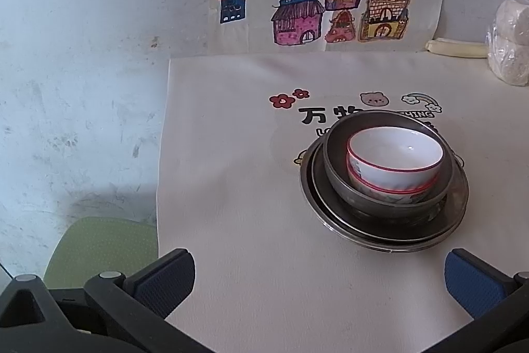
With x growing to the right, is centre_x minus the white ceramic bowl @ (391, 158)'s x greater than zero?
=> no
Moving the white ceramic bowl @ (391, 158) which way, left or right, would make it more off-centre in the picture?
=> right
